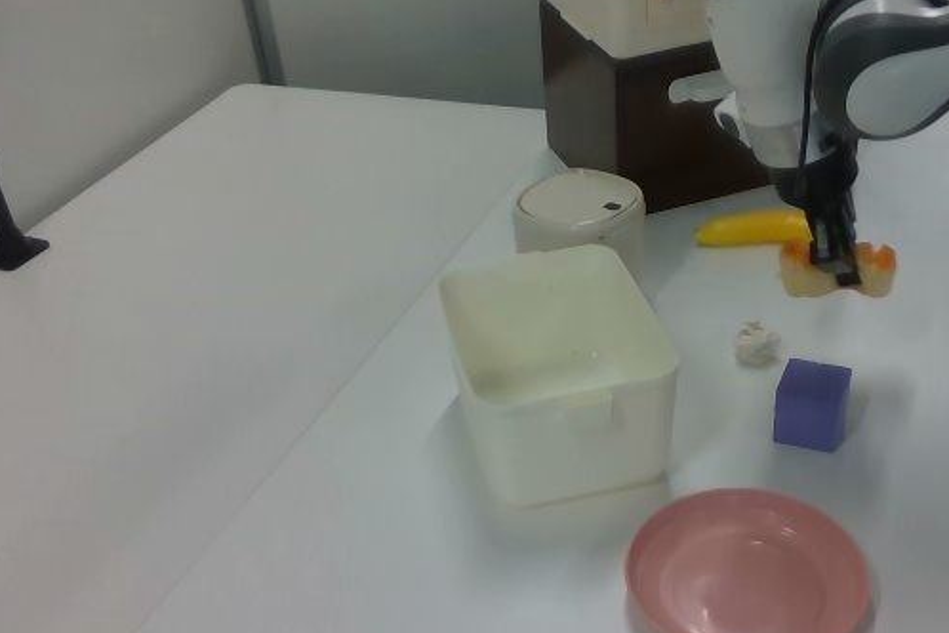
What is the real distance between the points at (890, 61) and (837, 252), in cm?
24.9
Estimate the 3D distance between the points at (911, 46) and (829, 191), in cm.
21.7
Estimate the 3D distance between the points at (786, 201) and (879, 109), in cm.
21.3
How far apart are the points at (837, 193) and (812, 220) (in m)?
0.03
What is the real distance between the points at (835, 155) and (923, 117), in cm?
15.6
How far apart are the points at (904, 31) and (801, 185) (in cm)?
21.9
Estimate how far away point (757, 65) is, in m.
0.93
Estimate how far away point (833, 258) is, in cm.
105.3
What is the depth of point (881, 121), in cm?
85.7
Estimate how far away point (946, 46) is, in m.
0.82
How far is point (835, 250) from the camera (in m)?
1.05
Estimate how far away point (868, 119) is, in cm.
85.8
